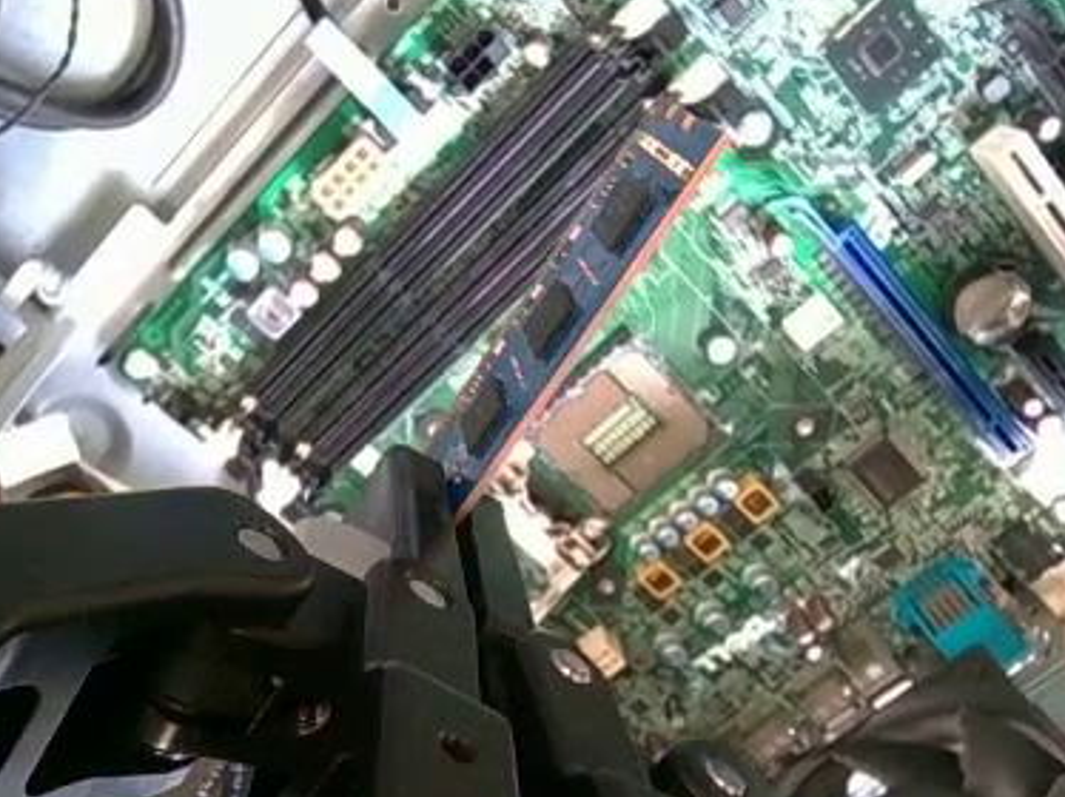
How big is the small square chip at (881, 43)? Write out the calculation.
Real span ≈ 2.2 cm
Opposite edges: (858, 18), (918, 82)
Apparent span = √((918 - 858)² + (82 - 18)²) = 88 px
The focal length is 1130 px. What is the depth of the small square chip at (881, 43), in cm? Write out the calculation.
Depth = focal length × real span / apparent span = 1130 × 2.2 / 88 = 28.2 cm
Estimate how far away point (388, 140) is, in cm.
27.7
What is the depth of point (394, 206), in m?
0.288
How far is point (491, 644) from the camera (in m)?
0.128
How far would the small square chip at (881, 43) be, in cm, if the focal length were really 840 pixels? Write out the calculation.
Depth = focal length × real span / apparent span = 840 × 2.2 / 88 = 21.0 cm
